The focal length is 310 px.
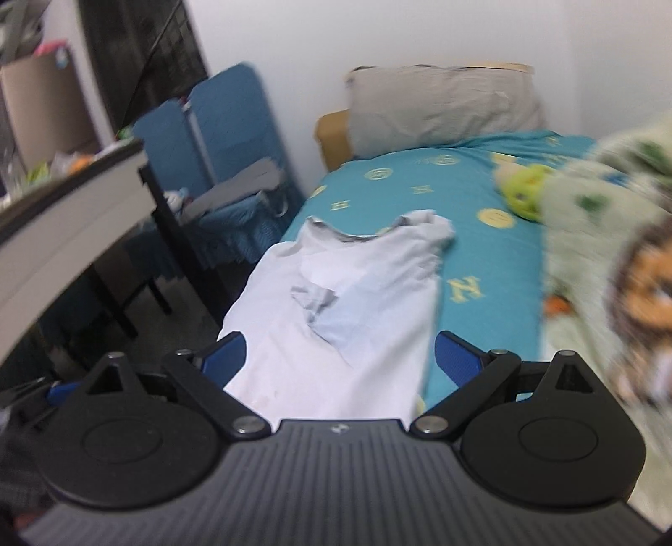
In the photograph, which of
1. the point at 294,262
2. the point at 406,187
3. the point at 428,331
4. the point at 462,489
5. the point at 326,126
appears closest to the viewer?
the point at 462,489

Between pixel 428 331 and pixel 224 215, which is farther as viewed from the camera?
pixel 224 215

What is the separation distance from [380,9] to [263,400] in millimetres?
1263

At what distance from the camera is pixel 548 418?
0.157 feet

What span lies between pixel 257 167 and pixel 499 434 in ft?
4.248

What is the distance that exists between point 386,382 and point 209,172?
4.617 ft

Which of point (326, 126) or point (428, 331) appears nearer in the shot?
point (428, 331)

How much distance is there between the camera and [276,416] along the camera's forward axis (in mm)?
312

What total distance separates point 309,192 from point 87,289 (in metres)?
1.154

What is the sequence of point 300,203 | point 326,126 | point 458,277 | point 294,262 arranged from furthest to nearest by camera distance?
point 300,203, point 326,126, point 294,262, point 458,277

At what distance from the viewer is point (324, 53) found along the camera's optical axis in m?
1.029

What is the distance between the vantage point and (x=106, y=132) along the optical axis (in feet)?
4.741

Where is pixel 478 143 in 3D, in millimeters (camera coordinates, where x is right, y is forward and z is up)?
(426, 864, 369)

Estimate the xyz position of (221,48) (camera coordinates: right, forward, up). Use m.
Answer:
(-0.530, 1.067, 0.936)

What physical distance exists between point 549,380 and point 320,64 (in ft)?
4.221

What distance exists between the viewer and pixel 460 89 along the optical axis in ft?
2.780

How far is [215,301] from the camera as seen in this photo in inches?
36.37

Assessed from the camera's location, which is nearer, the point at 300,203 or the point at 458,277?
the point at 458,277

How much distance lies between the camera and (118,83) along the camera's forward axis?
1273mm

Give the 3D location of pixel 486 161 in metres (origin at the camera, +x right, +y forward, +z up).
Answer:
(0.396, 0.765, 0.272)

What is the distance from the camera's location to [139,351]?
3.907ft

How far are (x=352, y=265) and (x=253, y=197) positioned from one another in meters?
0.631

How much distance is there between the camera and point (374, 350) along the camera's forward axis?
34.5 cm
